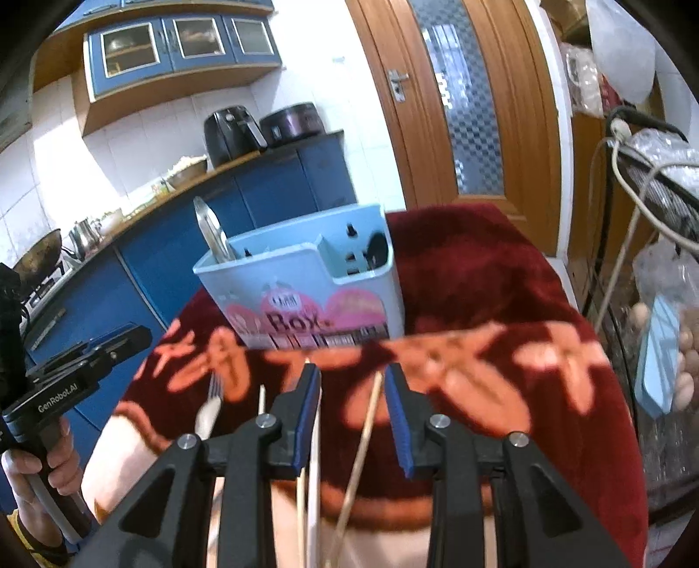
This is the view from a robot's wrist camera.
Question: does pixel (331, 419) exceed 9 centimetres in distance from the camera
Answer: yes

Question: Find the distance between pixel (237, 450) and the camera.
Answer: about 6.2 centimetres

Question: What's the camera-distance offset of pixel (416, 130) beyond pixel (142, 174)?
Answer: about 27.4 centimetres

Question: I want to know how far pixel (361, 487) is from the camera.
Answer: about 14.3 centimetres

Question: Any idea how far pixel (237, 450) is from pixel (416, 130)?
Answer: about 142.4 centimetres

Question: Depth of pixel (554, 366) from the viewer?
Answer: about 16.2 centimetres

